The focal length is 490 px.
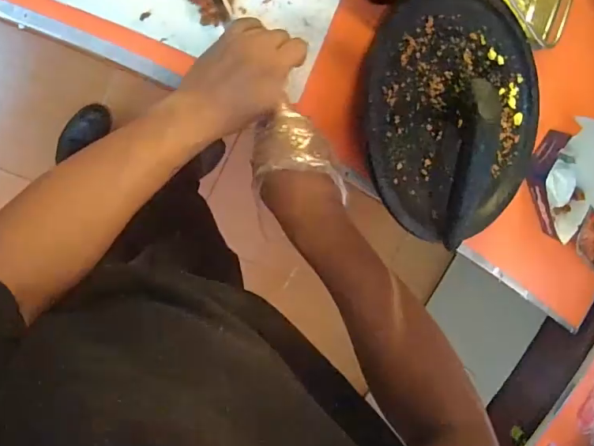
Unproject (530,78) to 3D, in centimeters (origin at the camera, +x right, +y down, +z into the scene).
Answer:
(37.4, -21.6, 66.5)

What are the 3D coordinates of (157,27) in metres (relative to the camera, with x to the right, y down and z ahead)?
(-0.128, -0.197, 0.442)

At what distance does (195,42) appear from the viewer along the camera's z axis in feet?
1.534

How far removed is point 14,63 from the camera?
102.0cm

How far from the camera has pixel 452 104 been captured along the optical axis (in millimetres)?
618

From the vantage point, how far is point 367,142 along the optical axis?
21.78 inches

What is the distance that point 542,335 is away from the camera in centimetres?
138.1

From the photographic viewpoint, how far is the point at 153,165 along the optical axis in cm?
36.3

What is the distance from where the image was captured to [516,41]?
0.638m

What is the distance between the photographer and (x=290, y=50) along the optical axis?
1.423 feet

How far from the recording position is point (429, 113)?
2.001ft

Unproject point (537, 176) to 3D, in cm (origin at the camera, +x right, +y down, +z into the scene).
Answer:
(42.5, -8.1, 76.4)
